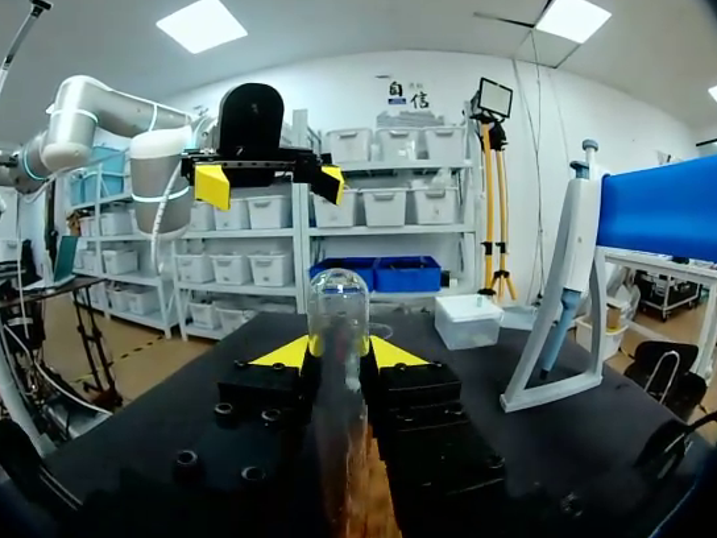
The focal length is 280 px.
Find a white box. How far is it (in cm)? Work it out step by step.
Location: (384, 203)
Opposite edges: (365, 207), (405, 207)
Size in the image = 405 - 365 = 40 px
True size ~ 24.3 cm
Distance = focal length * true size / size in the image = 280 * 24.3 / 40 = 170.1 cm
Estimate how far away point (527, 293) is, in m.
2.097
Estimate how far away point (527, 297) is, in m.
2.093
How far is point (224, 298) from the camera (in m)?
2.333
